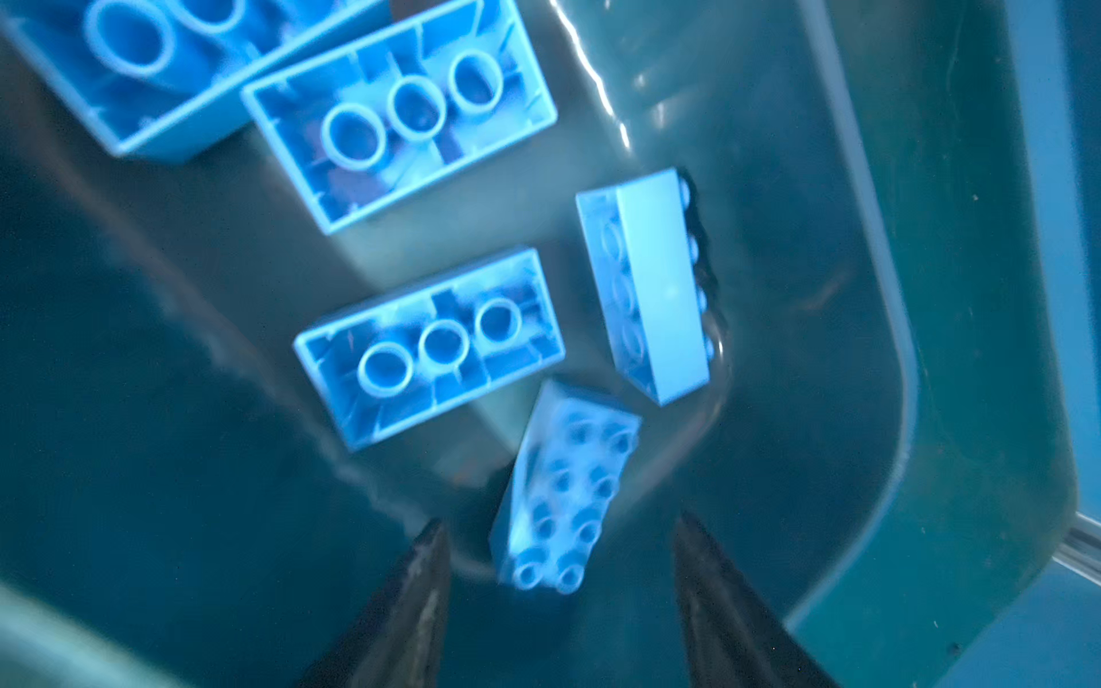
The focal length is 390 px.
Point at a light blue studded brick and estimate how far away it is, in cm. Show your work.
Position in the image: (566, 488)
Endpoints: (512, 475), (608, 509)
Apparent size = √((608 - 512)² + (509 - 475)²) = 102 px
True size ≈ 3.6 cm
Depth = focal length × true size / apparent size = 390 × 3.6 / 102 = 13.8 cm
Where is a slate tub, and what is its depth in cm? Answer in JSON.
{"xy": [894, 356], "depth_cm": 10.5}
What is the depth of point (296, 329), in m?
0.11
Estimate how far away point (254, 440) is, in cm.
10.1
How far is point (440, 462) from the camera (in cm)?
13.6
